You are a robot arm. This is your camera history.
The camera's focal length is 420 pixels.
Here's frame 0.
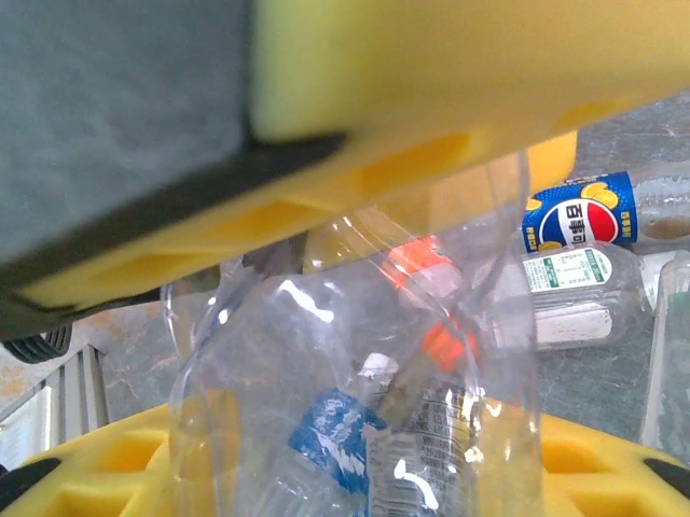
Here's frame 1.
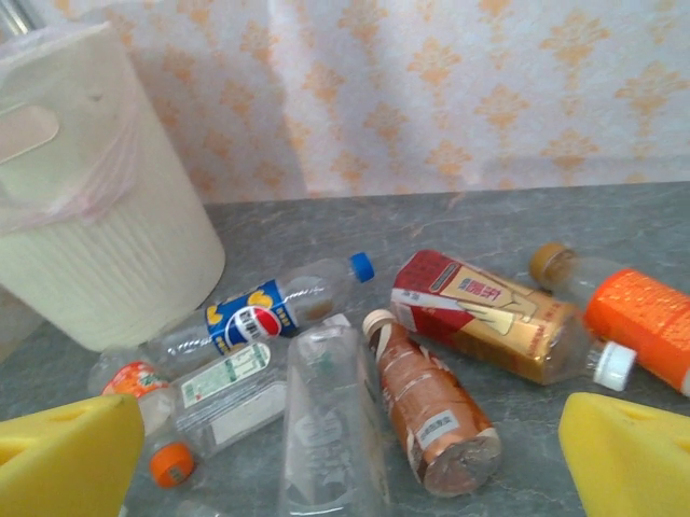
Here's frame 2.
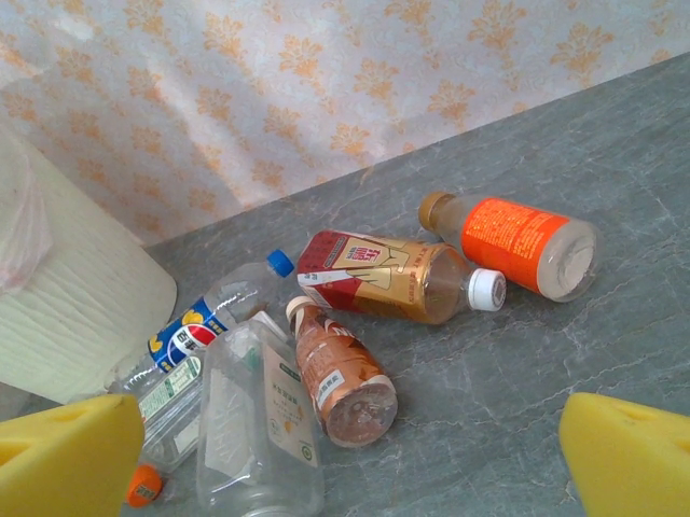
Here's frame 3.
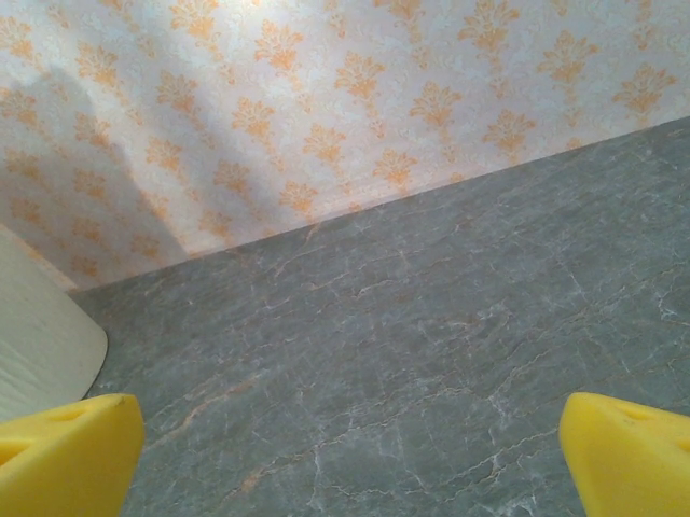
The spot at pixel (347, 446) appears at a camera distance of 33.3 cm.
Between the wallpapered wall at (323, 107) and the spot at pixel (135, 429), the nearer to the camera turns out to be the spot at pixel (135, 429).
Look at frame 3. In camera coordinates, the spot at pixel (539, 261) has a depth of 38.9 cm.
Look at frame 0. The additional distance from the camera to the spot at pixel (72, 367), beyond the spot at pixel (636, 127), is 15.1 cm.
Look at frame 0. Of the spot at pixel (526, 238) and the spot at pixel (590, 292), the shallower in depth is the spot at pixel (590, 292).
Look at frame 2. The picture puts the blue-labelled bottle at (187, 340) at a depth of 43.2 cm.
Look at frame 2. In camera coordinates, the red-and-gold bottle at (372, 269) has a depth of 34.0 cm.
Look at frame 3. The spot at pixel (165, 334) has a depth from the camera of 54.3 cm.
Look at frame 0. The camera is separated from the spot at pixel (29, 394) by 56.9 cm.
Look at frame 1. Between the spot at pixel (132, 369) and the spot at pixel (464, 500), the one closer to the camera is the spot at pixel (464, 500).
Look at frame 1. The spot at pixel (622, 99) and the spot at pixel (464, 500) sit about 41.8 cm from each other.
